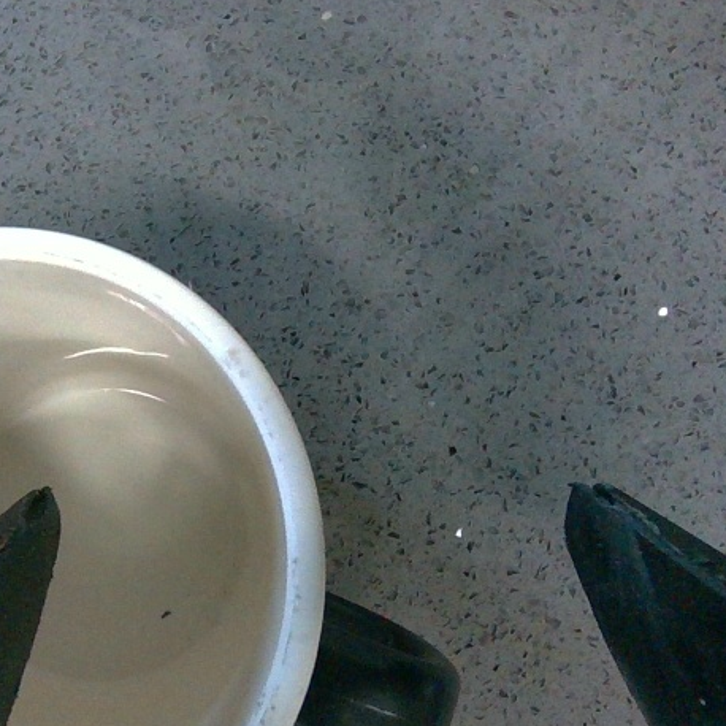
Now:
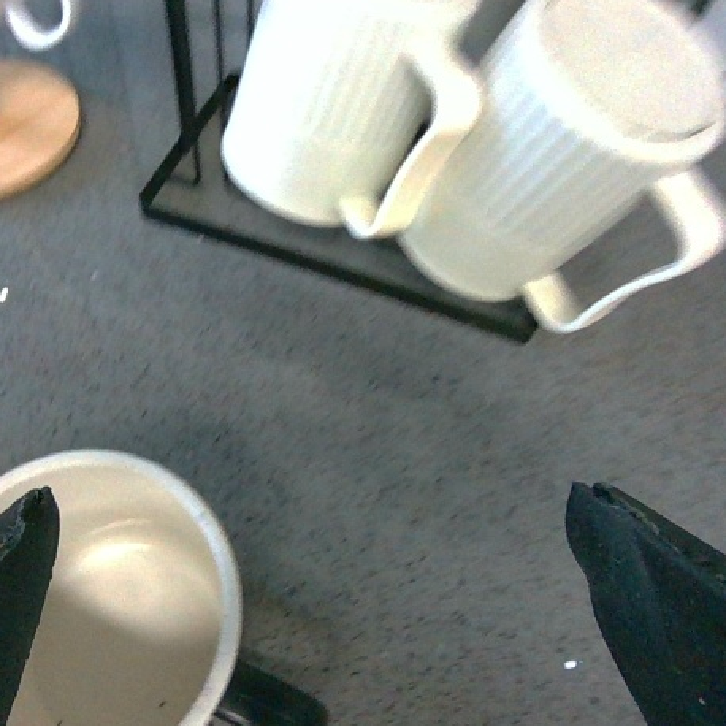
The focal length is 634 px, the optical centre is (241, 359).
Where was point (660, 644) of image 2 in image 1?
on the gripper
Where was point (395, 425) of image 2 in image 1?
[251, 78]
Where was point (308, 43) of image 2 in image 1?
out of view
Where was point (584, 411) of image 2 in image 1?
[531, 76]
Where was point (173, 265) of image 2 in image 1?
out of view
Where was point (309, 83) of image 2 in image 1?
out of view
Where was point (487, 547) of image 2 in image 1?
[348, 250]
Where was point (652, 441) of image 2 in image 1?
[618, 124]
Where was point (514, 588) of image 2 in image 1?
[373, 305]
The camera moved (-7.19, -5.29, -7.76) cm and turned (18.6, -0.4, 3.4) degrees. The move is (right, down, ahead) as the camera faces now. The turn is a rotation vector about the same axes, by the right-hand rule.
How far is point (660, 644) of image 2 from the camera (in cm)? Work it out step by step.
In image 1: it moves with the camera, so can't triangulate
Depth ≈ 8.0 cm
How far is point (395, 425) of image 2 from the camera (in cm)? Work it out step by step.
In image 1: (251, 78)
Lens distortion: small
Corrected for the turn = (251, 78) rotated by (-18.6, 0.4, -3.4) degrees = (245, 300)
Shift in x = 245 − 395 = -150 px
Pixels from centre = 245 − 241 = 4 px
Depth = (focal length × move right − pixels from centre × move ahead) / shift = (634 × (-7.19) − 4 × (-7.76)) / (-150) = (-4558.46 − (-31.04)) / (-150) = -4527.42 / (-150) = 30.2 cm
